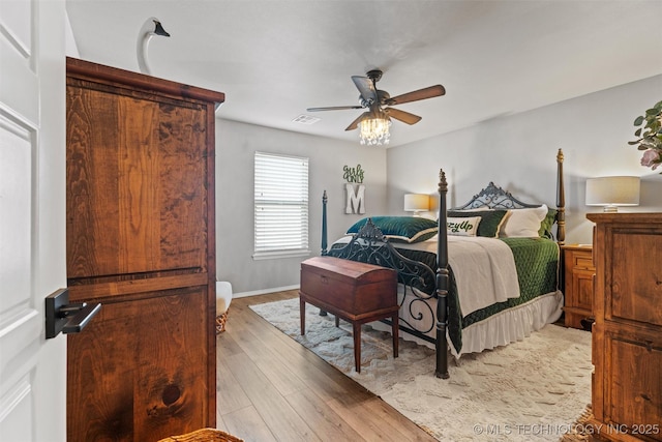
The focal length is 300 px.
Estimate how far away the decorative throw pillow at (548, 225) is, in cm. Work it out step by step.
Endpoints: (550, 207), (545, 238)
Physical size: about 36.1 cm
Apparent size = sqrt((550 - 545)^2 + (238 - 207)^2) = 31 px
Depth = focal length * physical size / apparent size = 300 * 36.1 / 31 = 349.4 cm
